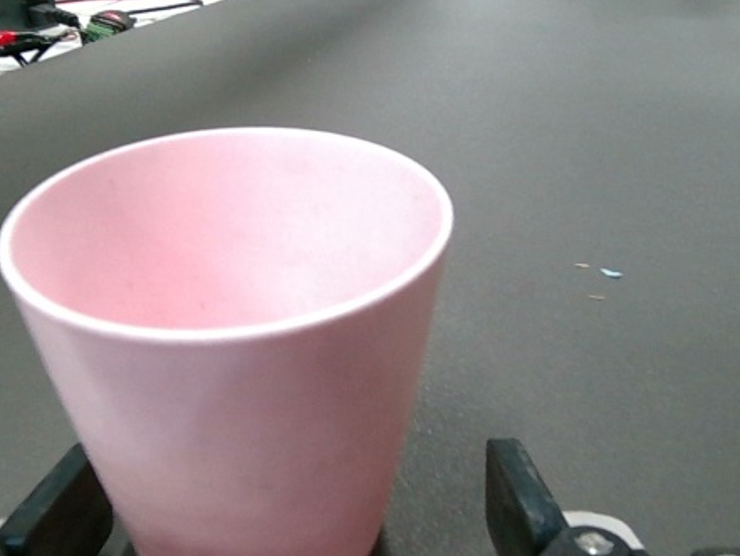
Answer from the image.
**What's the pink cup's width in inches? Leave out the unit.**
2.5

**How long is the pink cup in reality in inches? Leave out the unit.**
3.7

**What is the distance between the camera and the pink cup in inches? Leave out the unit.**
6.0

